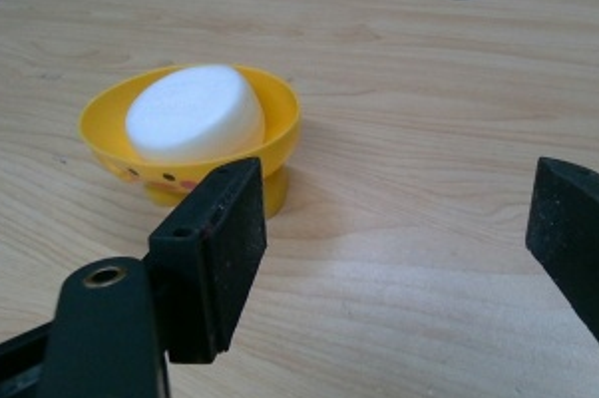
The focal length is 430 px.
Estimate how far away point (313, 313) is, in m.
0.198
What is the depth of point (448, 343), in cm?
18.0
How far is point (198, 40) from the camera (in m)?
0.379
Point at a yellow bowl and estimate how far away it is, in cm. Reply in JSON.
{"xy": [170, 180], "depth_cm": 20.4}
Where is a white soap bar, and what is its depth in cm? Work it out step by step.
Pixel: (194, 120)
Edge pixels: (128, 131), (256, 99)
Apparent size = sqrt((256 - 128)**2 + (131 - 99)**2) = 132 px
Physical size ~ 6.2 cm
Distance from the camera = focal length * physical size / apparent size = 430 * 6.2 / 132 = 20.2 cm
